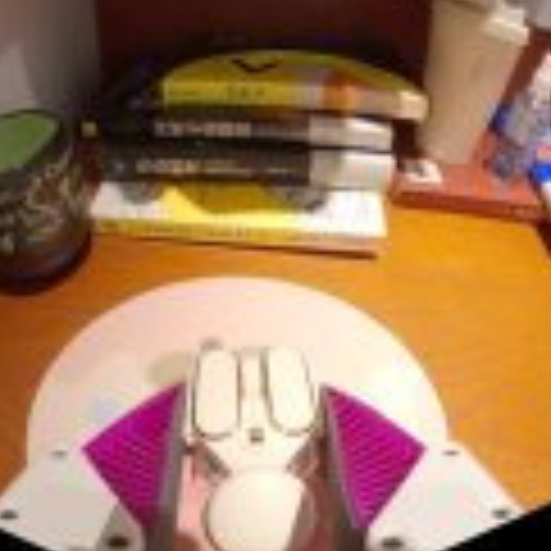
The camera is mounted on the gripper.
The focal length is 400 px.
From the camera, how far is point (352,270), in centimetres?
Roughly 27.6 cm from the viewpoint.

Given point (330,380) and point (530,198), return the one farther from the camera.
Point (530,198).

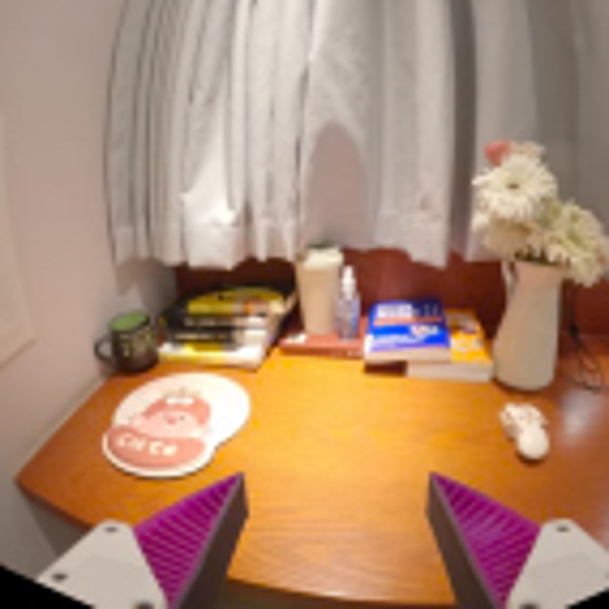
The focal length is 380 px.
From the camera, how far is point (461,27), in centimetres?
Roughly 48.2 cm from the viewpoint.

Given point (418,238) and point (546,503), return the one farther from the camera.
Point (418,238).

